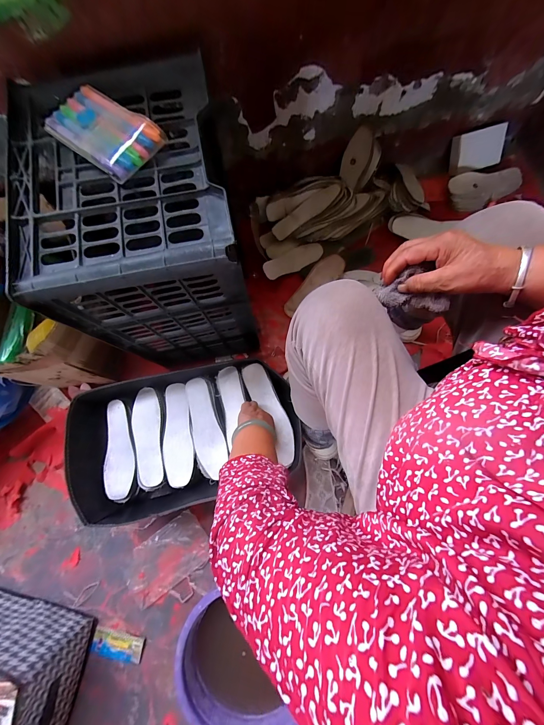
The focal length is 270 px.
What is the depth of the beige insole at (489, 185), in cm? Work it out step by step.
Edge pixels: (448, 189), (522, 182)
Real size ≈ 22.8 cm
Apparent size = sqrt((522 - 448)^2 + (189 - 182)^2) = 74 px
Depth = focal length * real size / apparent size = 270 * 22.8 / 74 = 83.2 cm
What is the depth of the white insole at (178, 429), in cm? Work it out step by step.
Edge pixels: (178, 383), (178, 488)
Real size ≈ 24.5 cm
Apparent size = 488 - 383 = 105 px
Depth = focal length * real size / apparent size = 270 * 24.5 / 105 = 63.0 cm
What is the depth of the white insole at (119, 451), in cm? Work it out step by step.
Edge pixels: (119, 400), (119, 503)
Real size ≈ 23.8 cm
Apparent size = 503 - 400 = 103 px
Depth = focal length * real size / apparent size = 270 * 23.8 / 103 = 62.4 cm
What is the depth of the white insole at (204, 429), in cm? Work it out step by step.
Edge pixels: (195, 378), (217, 480)
Real size ≈ 24.0 cm
Apparent size = sqrt((217 - 195)^2 + (480 - 378)^2) = 104 px
Depth = focal length * real size / apparent size = 270 * 24.0 / 104 = 62.3 cm
